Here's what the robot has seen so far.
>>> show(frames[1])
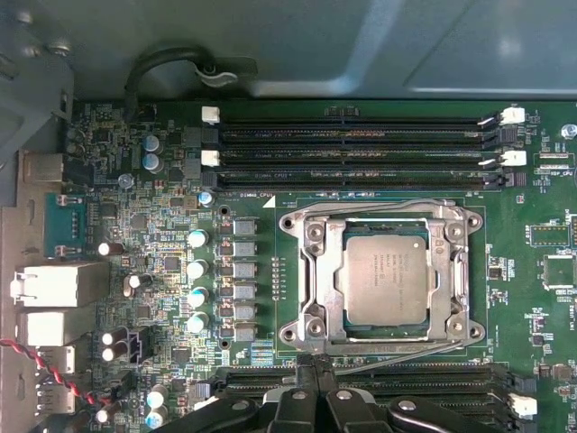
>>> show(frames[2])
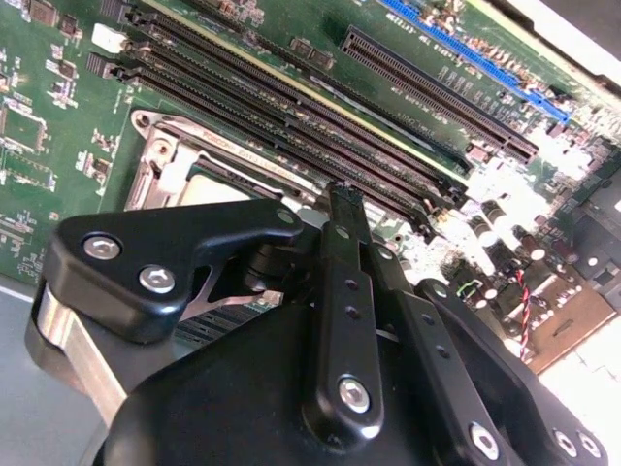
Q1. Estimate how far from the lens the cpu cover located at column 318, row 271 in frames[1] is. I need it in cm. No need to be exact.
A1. Looks like 17 centimeters.

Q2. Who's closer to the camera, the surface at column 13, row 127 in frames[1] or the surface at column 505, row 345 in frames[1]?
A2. Pretty sure it's the surface at column 13, row 127 in frames[1].

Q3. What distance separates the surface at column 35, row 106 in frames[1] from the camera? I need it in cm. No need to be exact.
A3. 12 centimeters from the camera.

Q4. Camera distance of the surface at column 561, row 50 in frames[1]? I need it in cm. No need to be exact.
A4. Depth: 14 centimeters.

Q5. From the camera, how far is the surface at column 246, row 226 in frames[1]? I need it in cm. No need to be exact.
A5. Approximately 17 centimeters.

